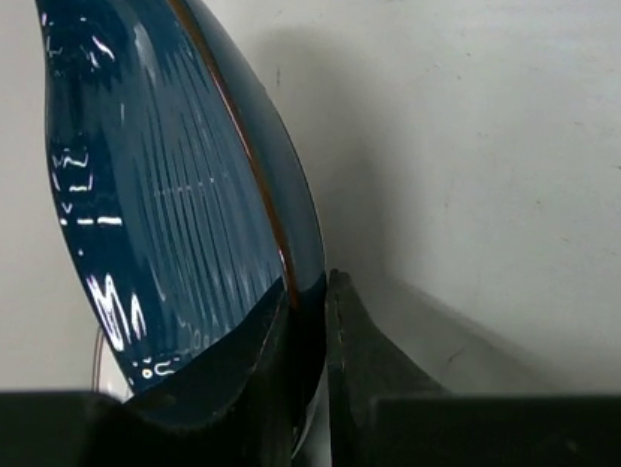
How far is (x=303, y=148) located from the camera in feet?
0.719

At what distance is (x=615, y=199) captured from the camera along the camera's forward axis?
0.355 feet

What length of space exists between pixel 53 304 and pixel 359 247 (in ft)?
1.218

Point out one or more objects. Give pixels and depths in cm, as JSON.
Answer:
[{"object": "teal-blue dish", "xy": [160, 177], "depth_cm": 17.6}]

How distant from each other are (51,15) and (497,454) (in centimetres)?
18.3

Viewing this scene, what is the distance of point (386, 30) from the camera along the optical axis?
0.577 ft

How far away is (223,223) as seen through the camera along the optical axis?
0.160 m

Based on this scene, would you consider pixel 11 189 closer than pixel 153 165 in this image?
No

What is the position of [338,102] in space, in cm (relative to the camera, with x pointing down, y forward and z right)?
(-4.4, 19.8, 1.0)

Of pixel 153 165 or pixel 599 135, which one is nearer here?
pixel 599 135

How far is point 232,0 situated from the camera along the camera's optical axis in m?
0.291

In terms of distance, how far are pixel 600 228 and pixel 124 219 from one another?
14.6cm

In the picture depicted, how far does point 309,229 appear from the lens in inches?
5.16

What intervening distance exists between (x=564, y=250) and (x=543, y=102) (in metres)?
0.032

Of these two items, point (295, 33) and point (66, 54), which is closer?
point (66, 54)

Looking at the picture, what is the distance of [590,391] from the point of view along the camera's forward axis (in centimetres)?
11.2

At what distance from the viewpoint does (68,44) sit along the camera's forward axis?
0.178 m

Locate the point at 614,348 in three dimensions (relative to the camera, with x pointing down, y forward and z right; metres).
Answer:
(0.021, 0.108, 0.056)
